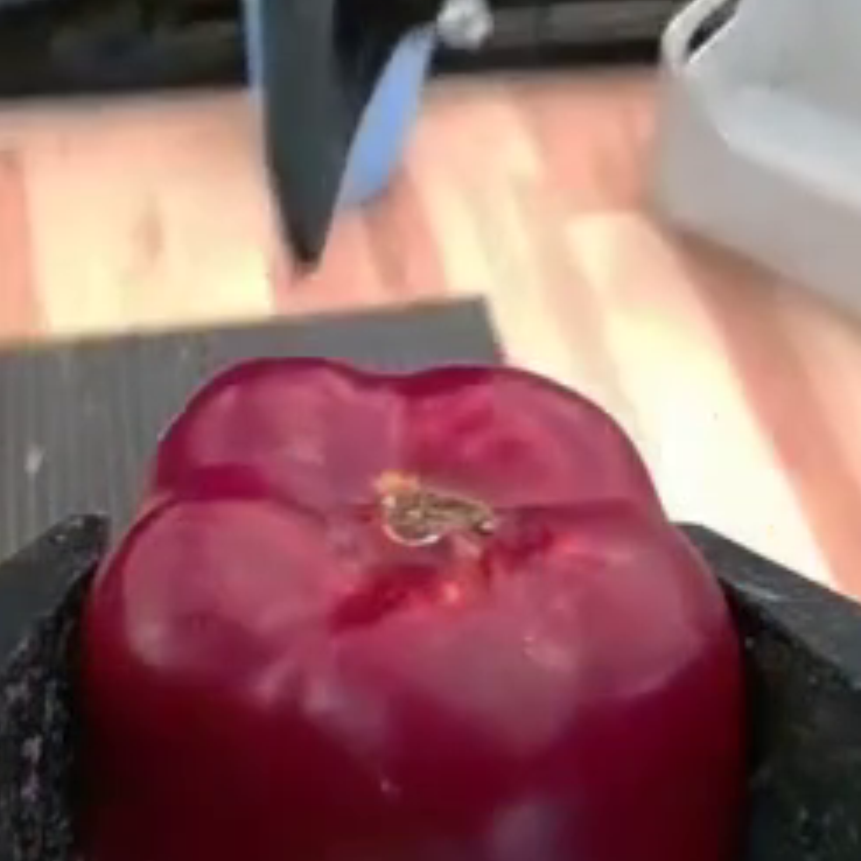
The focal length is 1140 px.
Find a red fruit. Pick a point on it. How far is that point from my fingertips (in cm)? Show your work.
Where the fingertips would meet: pixel (398, 574), depth ≈ 10.9 cm
Red fruit: pixel (414, 673), depth ≈ 7.6 cm
Forward = object depth − fingertip depth = 7.6 − 10.9 = -3.3 cm
Right of the fingertips ≈ -0.2 cm
Down from the fingertips ≈ 0.1 cm
Total distance = √(forward² + right² + down²) = √((-3.3)² + (-0.2)² + 0.1²) = 3.3 cm
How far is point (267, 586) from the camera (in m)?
0.080
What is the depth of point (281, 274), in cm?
48.3
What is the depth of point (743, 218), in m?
0.474
